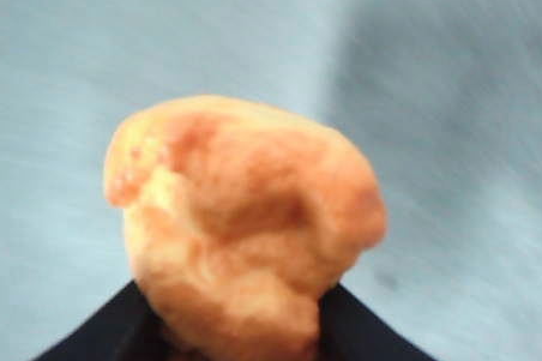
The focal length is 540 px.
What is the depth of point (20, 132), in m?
0.247
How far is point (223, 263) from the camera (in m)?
0.082
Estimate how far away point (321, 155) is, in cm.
8.8
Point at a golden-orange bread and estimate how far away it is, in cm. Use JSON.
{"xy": [251, 204], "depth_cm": 8.2}
